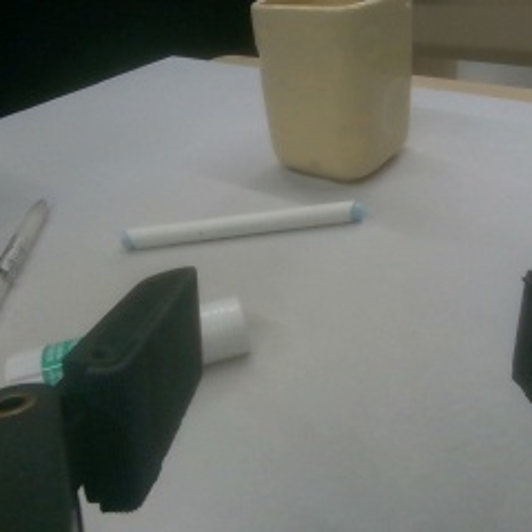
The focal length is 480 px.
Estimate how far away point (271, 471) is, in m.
0.172
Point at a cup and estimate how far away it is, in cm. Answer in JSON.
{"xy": [333, 43], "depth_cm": 28.6}
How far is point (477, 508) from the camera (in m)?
0.155
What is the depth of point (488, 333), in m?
0.214
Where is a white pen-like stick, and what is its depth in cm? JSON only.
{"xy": [344, 211], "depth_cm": 29.4}
